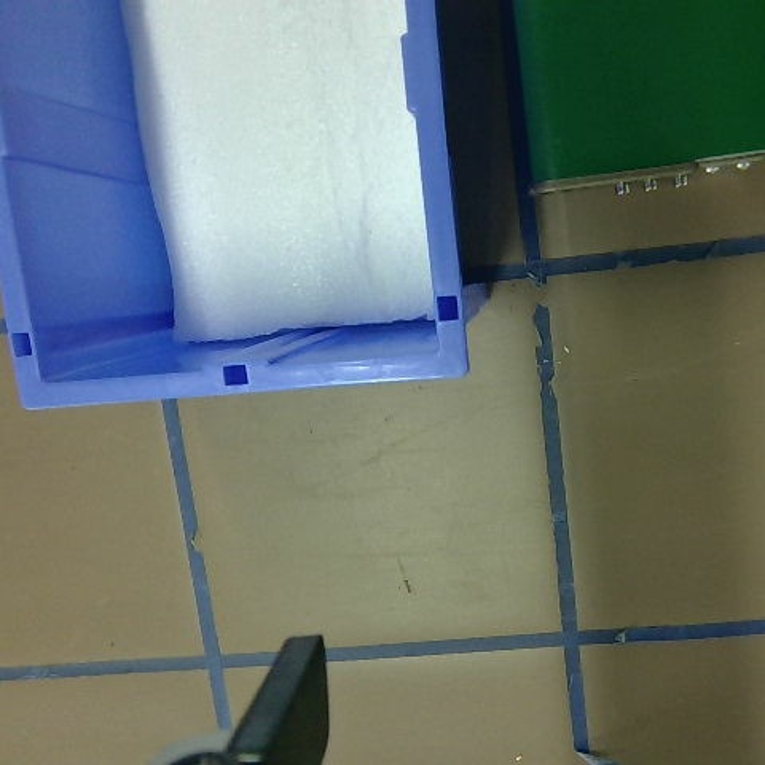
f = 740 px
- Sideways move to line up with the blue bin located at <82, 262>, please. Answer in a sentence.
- The lateral offset of the blue bin located at <82, 262> from the gripper fingertips is 212mm to the left.
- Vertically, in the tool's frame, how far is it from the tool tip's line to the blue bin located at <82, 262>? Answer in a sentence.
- Seen from the wrist camera, the blue bin located at <82, 262> sits off the gripper axis vertically, at 94mm up.
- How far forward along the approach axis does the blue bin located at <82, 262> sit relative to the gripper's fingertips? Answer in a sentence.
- The gripper's remaining advance to be level with the blue bin located at <82, 262> is 210mm.
